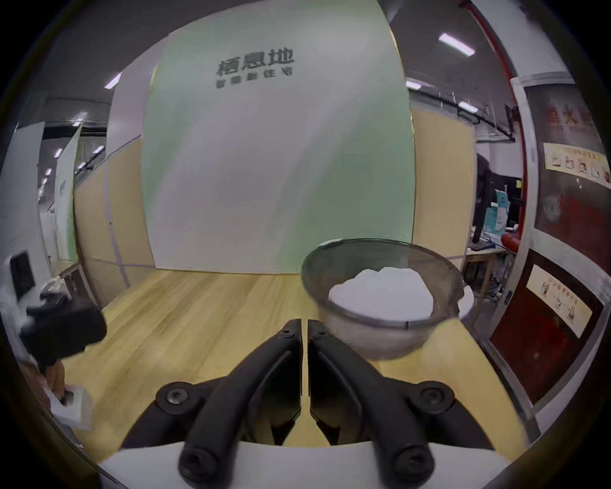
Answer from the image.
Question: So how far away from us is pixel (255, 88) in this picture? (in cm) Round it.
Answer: 46

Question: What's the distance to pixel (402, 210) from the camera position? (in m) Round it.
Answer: 0.55

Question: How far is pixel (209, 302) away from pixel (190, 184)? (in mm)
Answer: 427

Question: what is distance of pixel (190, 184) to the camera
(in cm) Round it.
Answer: 56

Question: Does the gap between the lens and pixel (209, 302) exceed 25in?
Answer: no

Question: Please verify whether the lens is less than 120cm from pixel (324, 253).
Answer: yes

